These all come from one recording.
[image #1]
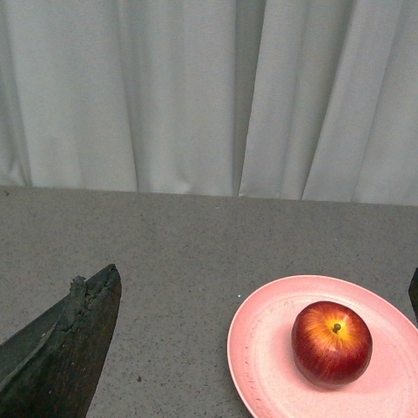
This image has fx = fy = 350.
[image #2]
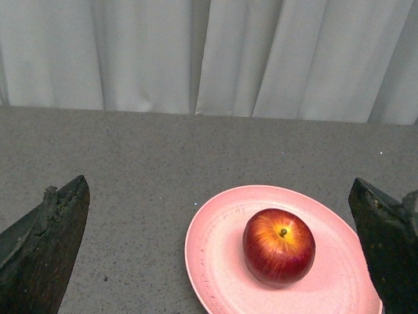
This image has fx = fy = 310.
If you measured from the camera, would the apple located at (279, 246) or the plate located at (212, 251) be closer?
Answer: apple
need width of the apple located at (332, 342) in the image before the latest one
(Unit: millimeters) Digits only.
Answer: 77
